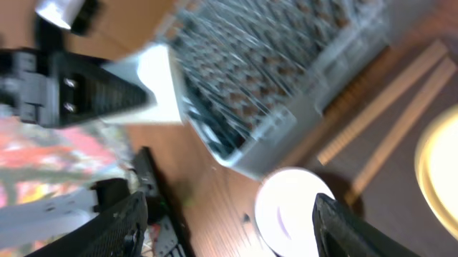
What is the distance that the fingertips are from the yellow plate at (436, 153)? Answer in mm. Just the number. -> 330
